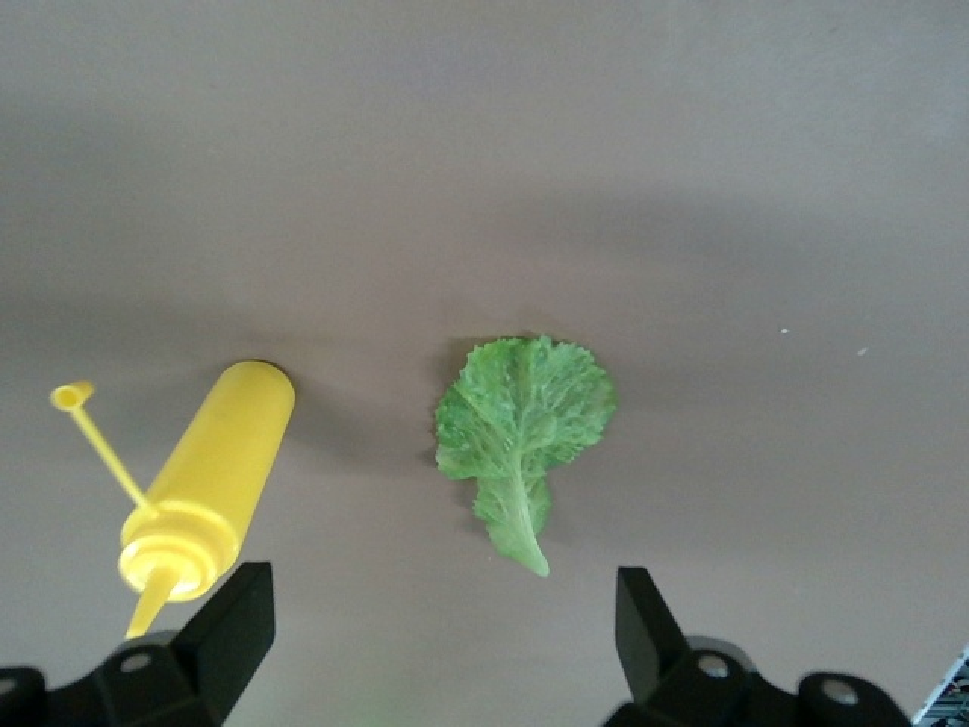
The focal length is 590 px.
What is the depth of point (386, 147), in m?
0.31
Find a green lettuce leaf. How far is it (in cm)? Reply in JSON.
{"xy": [523, 423], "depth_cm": 37.6}
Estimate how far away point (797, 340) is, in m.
0.39
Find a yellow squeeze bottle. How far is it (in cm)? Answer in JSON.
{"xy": [214, 477], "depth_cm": 26.2}
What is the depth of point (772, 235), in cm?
35.8
